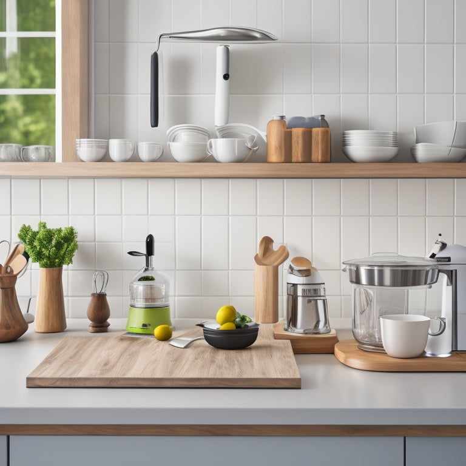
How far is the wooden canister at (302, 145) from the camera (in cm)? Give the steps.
Edges: (301, 128), (301, 163)
Actual size ≈ 11.0 cm
Apparent size = 163 - 128 = 35 px
Focal length ≈ 520 px
Depth = focal length · actual size / apparent size = 520 · 11.0 / 35 = 163.4 cm
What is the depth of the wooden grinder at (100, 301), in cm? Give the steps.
Edges: (98, 270), (98, 333)
Actual size ≈ 20.3 cm
Apparent size = 333 - 270 = 63 px
Depth = focal length · actual size / apparent size = 520 · 20.3 / 63 = 167.6 cm
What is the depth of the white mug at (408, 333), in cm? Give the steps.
Edges: (380, 328), (445, 328)
Actual size ≈ 16.8 cm
Apparent size = 445 - 380 = 65 px
Depth = focal length · actual size / apparent size = 520 · 16.8 / 65 = 134.4 cm
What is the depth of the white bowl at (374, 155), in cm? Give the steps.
Edges: (343, 152), (397, 152)
Actual size ≈ 17.4 cm
Apparent size = 397 - 343 = 54 px
Depth = focal length · actual size / apparent size = 520 · 17.4 / 54 = 167.6 cm
